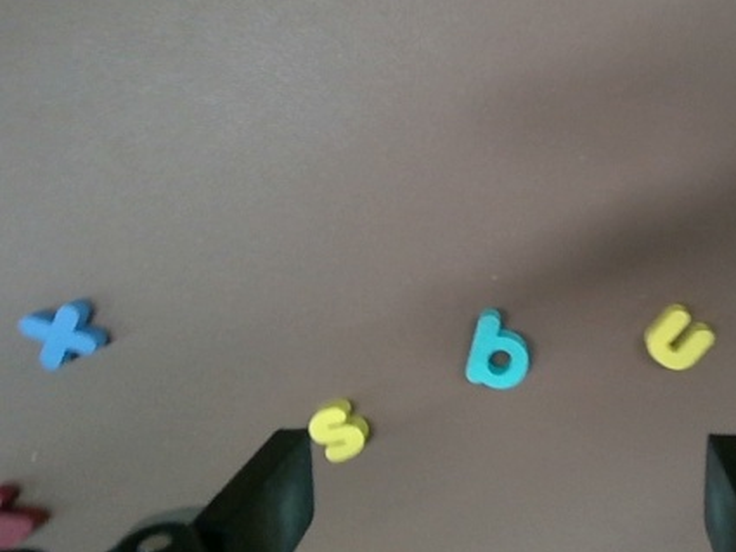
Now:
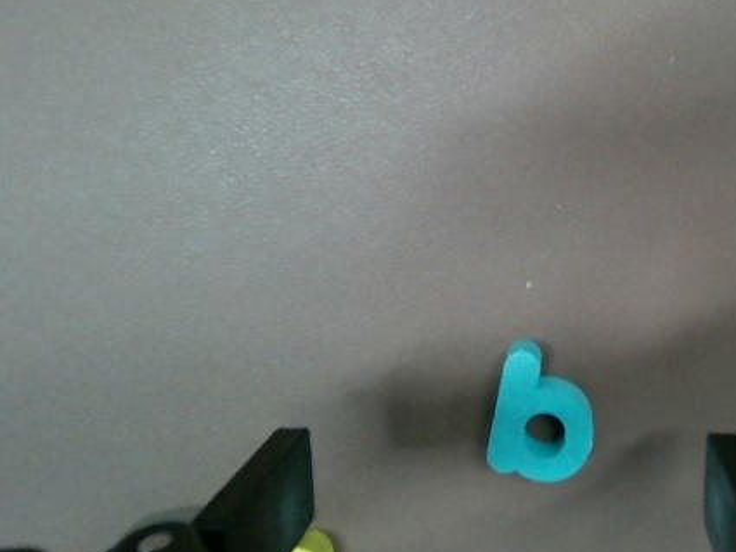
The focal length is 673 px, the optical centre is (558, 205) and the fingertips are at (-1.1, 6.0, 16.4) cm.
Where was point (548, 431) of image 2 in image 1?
[502, 360]
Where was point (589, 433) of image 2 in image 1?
[526, 362]
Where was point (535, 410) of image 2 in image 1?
[495, 349]
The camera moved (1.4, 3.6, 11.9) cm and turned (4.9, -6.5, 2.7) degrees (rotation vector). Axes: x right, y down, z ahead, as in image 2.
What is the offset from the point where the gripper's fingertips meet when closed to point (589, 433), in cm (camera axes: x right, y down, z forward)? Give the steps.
Same point in image 1: (526, 362)
Lens distortion: small, but the parallax is too slight for a reliable depth
Depth by eye ≈ 16.1 cm
Right of the camera = (x − centre x) × depth / focal length = (589 − 558) × 16.1 / 673 = 0.7 cm
Down from the camera = (y − centre y) × depth / focal length = (433 − 205) × 16.1 / 673 = 5.5 cm
From the fingertips = (right, down, depth) − fingertips = (0.7, 5.5, 16.1) − (-1.1, 6.0, 16.4) = (1.8, -0.5, -0.3) cm
Is that point where the fingertips would close? yes
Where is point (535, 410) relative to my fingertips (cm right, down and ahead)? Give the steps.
Same point in image 1: (495, 349)
Lens distortion: small
With the camera's turn undone = (495, 349) rotated by (-4.9, 6.5, -2.7) degrees = (579, 411)
Shift in x = 579 − 535 = 44 px
Pixels from centre = 579 − 558 = 21 px
Depth = (focal length × move right − pixels from centre × move ahead) / shift = (673 × 1.4 − 21 × 11.9) / 44 = (942.2 − 249.9) / 44 = 692.3 / 44 = 15.7 cm
Right of the camera = (x − centre x) × depth / focal length = (535 − 558) × 15.7 / 673 = -0.5 cm
Down from the camera = (y − centre y) × depth / focal length = (410 − 205) × 15.7 / 673 = 4.8 cm
From the fingertips = (right, down, depth) − fingertips = (-0.5, 4.8, 15.7) − (-1.1, 6.0, 16.4) = (0.6, -1.2, -0.7) cm
Is that point where the fingertips would close? maybe
